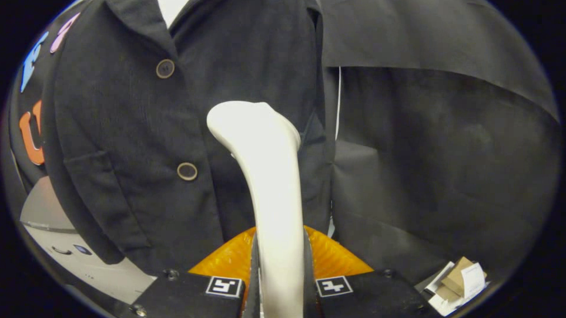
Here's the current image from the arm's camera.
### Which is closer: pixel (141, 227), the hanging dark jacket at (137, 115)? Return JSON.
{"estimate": "hanging dark jacket at (137, 115)"}

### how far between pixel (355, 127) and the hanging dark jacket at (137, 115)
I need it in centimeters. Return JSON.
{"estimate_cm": 87.1}

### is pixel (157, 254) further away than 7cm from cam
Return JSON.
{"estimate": true}

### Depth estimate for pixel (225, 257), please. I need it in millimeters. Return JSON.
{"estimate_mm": 91}

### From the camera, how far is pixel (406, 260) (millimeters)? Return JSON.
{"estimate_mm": 697}

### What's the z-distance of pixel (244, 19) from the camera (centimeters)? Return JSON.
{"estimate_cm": 16.2}

